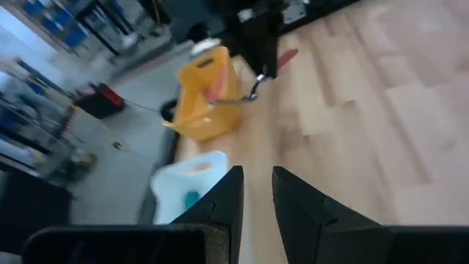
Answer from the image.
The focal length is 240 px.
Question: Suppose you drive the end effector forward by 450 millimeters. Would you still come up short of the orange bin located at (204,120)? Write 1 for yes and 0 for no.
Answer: 0

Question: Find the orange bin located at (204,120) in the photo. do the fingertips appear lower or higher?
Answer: lower

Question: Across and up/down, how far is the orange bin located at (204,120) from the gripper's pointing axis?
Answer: left 71 millimeters and down 70 millimeters

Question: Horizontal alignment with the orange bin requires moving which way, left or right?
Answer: left

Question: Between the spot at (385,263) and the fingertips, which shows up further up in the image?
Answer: the fingertips

